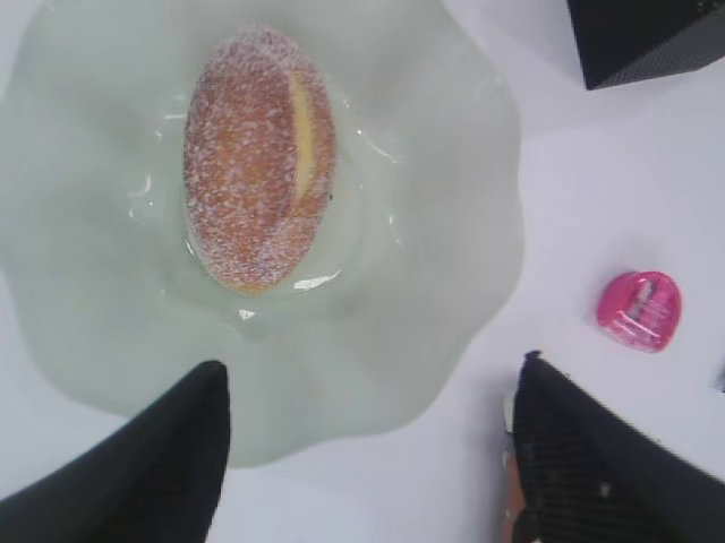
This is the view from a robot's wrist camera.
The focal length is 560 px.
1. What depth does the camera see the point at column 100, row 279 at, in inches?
9.3 inches.
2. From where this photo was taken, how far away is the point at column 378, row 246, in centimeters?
27.3 centimeters.
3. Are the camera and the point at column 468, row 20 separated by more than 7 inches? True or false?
True.
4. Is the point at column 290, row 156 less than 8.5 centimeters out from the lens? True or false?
False.
